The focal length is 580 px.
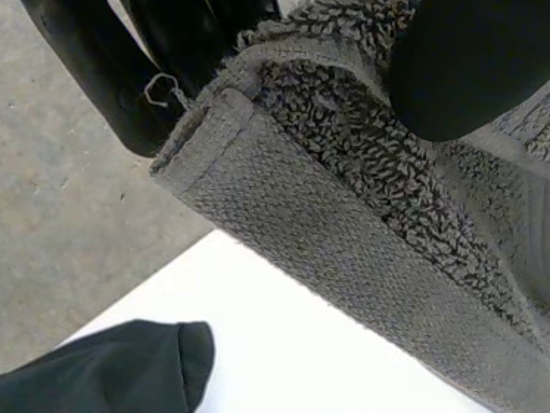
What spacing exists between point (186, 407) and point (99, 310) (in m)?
0.314

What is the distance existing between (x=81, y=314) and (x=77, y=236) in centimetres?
9.5

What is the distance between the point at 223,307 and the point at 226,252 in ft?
0.351

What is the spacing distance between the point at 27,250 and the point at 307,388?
39.5 centimetres

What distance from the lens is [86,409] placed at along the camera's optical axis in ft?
1.277

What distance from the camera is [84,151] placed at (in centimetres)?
64.9

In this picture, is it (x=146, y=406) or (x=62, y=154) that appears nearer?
(x=146, y=406)

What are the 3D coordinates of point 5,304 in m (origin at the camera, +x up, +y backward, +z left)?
(-0.108, -0.658, 0.298)

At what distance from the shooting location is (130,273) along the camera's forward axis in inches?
27.68

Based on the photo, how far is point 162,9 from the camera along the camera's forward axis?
0.122m

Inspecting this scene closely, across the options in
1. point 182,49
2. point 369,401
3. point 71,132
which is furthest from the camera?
point 71,132

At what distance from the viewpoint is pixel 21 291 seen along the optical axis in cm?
66.2

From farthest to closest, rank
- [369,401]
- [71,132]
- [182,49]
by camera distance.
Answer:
[71,132], [369,401], [182,49]

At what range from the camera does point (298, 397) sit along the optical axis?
400mm

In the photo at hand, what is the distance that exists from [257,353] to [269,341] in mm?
13

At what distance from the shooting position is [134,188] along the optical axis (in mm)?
680

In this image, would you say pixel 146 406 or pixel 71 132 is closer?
pixel 146 406

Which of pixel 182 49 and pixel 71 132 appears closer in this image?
pixel 182 49

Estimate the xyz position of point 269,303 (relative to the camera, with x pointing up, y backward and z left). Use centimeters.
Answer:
(-8.4, -51.7, 0.5)

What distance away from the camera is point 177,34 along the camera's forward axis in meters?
0.123

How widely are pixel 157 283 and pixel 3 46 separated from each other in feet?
0.997

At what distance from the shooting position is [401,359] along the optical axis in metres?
0.379

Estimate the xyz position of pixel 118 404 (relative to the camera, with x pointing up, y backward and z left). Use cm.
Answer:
(-13.5, -41.0, 10.6)
